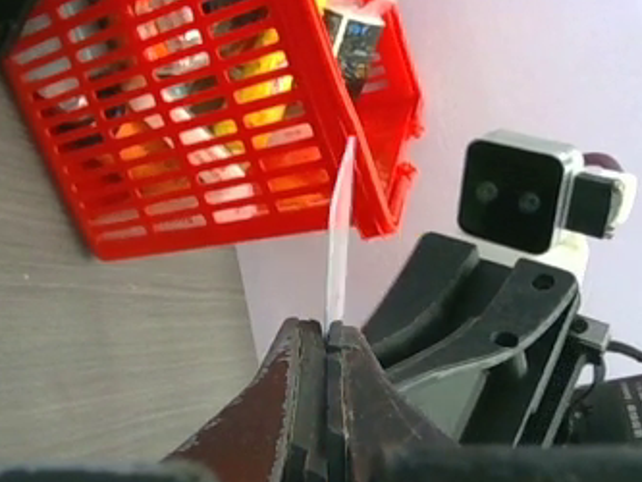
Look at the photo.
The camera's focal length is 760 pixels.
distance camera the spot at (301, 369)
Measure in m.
0.117 m.
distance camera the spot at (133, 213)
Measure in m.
0.576 m.
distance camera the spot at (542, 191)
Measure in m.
0.285 m.
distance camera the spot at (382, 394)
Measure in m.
0.105 m.
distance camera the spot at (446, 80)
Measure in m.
0.849 m.
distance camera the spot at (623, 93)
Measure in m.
0.781 m.
